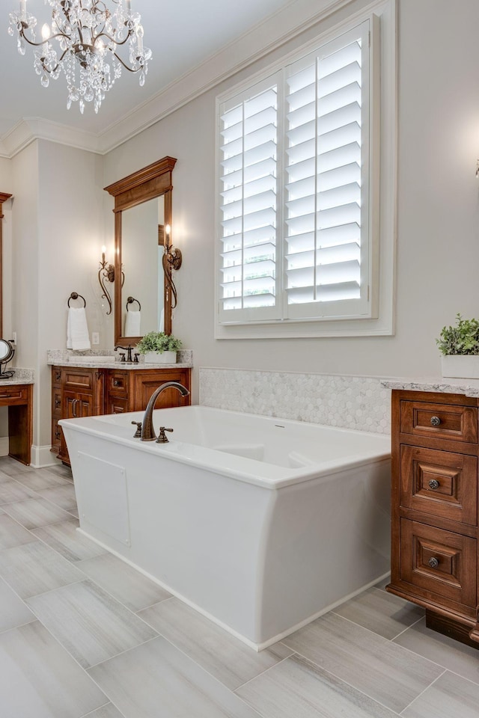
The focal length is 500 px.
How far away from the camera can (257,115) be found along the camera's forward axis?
3066 mm

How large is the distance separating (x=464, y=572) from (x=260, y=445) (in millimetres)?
1396

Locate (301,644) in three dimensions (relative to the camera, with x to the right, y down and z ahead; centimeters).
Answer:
(21, 97, 172)

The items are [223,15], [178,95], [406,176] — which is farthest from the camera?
[178,95]

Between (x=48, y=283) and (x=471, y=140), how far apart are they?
3.52 metres

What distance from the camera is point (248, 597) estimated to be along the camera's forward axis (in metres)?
1.71

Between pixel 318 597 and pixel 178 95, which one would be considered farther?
pixel 178 95

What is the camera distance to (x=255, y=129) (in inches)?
122

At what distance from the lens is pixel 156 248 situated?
13.3 ft

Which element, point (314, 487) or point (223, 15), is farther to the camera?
point (223, 15)

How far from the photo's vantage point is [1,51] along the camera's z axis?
10.9 ft

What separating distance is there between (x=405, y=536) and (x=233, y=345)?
5.96 feet

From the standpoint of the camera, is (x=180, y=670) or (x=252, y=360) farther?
(x=252, y=360)

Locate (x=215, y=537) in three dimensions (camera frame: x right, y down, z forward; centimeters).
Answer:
(-9, 65, 183)

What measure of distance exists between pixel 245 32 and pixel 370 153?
1.36m

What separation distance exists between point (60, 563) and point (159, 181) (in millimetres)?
2917

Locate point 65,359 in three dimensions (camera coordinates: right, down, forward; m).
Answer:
(-1.55, 0.00, 4.47)

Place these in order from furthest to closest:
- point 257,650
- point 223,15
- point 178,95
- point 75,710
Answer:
point 178,95
point 223,15
point 257,650
point 75,710

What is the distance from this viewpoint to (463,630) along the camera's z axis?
1.72m

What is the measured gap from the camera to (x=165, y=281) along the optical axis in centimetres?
395

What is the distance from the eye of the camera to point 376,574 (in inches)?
85.3

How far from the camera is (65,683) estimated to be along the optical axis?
1.51 meters

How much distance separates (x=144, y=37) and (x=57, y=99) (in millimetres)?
1145
